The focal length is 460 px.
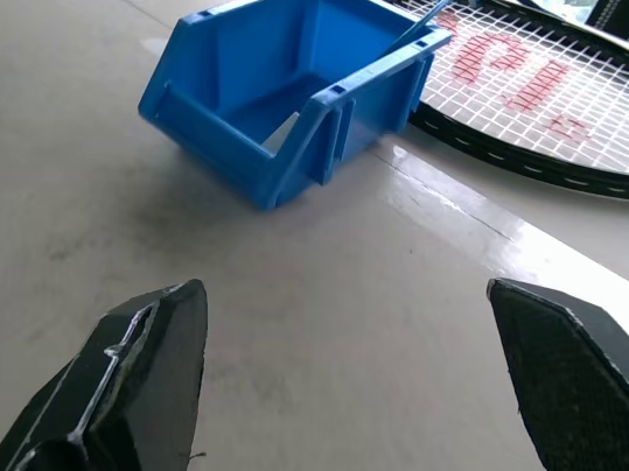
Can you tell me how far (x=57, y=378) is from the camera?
6.3 cm

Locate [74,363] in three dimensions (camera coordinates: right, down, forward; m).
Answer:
(-0.034, 0.018, 0.063)

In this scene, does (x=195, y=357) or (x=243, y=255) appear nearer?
(x=195, y=357)

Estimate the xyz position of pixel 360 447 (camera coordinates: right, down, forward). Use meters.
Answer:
(0.020, 0.091, 0.197)

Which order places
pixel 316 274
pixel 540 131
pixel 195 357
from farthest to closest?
1. pixel 540 131
2. pixel 316 274
3. pixel 195 357

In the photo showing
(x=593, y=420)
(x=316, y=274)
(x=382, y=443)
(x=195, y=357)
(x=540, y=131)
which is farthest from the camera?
(x=540, y=131)

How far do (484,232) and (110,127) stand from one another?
0.876ft

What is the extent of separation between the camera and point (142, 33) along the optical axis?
0.420 metres

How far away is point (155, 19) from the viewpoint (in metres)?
0.439

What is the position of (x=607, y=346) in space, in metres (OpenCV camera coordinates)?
(0.043, 0.016, 0.068)

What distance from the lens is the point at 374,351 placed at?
229 millimetres

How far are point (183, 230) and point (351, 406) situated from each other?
138 millimetres

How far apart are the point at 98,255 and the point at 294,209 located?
0.117 metres

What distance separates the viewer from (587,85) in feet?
1.382

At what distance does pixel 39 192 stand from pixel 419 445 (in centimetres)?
26.2

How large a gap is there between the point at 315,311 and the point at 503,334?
5.95 inches

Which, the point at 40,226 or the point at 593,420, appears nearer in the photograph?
the point at 593,420

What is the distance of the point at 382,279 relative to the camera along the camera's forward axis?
0.844 ft

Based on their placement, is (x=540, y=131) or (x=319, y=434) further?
(x=540, y=131)

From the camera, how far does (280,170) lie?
0.261 m

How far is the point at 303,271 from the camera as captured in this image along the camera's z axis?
25.7 centimetres

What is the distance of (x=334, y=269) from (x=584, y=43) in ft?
1.281

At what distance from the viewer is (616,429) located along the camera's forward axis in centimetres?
6.4
